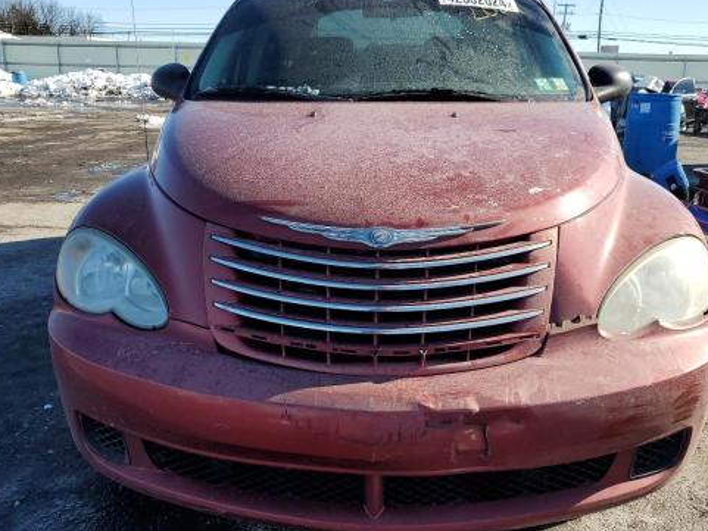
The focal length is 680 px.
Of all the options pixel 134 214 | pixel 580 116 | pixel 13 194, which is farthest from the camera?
pixel 13 194

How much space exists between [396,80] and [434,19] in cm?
49

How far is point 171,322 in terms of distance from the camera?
6.21 ft

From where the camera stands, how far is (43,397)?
10.3 ft

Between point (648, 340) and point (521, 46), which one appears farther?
point (521, 46)

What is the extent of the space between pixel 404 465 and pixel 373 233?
1.93ft

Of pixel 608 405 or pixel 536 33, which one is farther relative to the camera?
pixel 536 33

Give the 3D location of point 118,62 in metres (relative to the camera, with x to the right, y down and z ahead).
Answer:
(-14.74, -12.71, 42.80)

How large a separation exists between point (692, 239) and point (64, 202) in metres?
7.10

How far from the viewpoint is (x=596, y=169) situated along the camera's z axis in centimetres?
217

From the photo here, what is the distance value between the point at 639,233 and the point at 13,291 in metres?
4.05

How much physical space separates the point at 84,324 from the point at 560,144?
1.61 m

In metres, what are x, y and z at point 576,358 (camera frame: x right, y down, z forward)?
(0.58, 0.24, 1.77)

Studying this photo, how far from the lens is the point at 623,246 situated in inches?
77.9

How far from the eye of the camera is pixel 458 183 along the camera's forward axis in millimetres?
1953

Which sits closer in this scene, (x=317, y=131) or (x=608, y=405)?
(x=608, y=405)

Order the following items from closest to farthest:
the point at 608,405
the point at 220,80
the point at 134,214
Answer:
the point at 608,405
the point at 134,214
the point at 220,80

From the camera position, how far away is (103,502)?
2413 mm

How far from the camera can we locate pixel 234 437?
169cm

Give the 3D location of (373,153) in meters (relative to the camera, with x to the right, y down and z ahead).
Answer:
(0.06, -0.35, 2.14)

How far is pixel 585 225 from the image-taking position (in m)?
1.96

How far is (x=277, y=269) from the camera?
1.82 meters

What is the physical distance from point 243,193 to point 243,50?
1.49 metres
